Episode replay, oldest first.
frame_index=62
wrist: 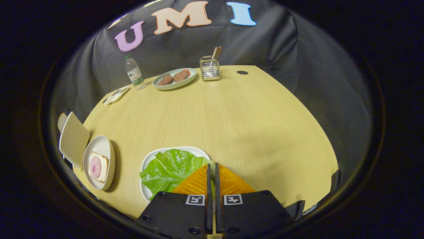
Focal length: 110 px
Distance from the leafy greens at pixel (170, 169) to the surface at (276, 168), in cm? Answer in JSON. {"answer_cm": 20.0}
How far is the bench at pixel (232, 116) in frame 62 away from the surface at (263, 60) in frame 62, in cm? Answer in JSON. {"answer_cm": 69.8}
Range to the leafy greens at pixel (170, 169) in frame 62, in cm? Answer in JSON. {"answer_cm": 16.4}
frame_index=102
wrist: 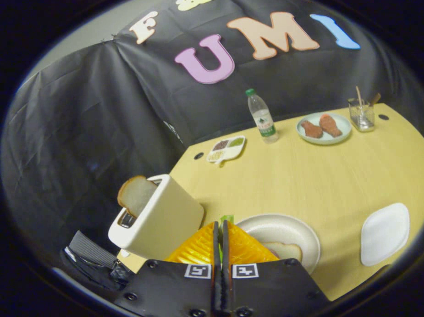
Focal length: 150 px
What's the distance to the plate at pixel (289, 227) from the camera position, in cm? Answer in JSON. {"answer_cm": 23.6}
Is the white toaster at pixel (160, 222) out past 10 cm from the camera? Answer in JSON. {"answer": true}
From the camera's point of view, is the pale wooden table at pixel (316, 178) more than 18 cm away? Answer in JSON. {"answer": true}
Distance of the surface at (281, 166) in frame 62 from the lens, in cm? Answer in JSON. {"answer_cm": 17.6}
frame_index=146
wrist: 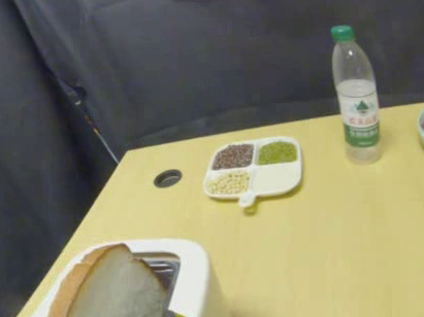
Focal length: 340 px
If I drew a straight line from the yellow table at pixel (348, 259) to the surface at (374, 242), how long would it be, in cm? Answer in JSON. {"answer_cm": 5.1}
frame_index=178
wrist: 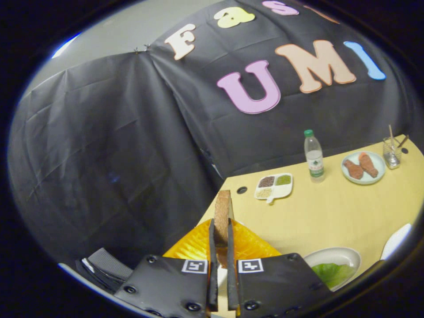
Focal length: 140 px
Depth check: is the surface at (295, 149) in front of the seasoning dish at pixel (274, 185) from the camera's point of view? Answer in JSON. {"answer": false}
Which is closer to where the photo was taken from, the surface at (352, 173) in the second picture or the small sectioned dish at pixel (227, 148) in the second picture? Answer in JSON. {"answer": "surface at (352, 173) in the second picture"}
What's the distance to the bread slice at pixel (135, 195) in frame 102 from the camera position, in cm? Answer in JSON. {"answer_cm": 28.6}
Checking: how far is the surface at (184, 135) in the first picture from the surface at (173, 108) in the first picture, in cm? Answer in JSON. {"answer_cm": 13.1}
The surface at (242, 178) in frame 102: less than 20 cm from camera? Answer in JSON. {"answer": false}
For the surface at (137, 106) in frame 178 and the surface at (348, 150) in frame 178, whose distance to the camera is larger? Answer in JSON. {"answer": "surface at (137, 106) in frame 178"}
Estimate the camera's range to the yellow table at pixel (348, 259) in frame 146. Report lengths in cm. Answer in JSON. {"answer_cm": 38.1}
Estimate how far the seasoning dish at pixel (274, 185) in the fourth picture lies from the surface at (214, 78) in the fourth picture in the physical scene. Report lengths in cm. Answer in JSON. {"answer_cm": 76.2}
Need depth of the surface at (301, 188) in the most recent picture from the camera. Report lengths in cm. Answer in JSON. {"answer_cm": 50.4}
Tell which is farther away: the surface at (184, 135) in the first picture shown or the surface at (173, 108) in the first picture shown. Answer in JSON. {"answer": "surface at (173, 108) in the first picture shown"}
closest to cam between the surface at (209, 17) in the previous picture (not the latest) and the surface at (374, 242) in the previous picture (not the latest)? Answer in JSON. {"answer": "surface at (374, 242) in the previous picture (not the latest)"}
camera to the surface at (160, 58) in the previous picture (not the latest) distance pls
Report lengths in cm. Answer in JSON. {"answer_cm": 80.7}
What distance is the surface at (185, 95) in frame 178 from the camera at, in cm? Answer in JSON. {"answer_cm": 87.1}
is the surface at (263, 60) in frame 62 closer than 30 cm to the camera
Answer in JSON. {"answer": false}
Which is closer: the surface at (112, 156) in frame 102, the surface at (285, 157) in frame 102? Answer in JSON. {"answer": "surface at (285, 157) in frame 102"}
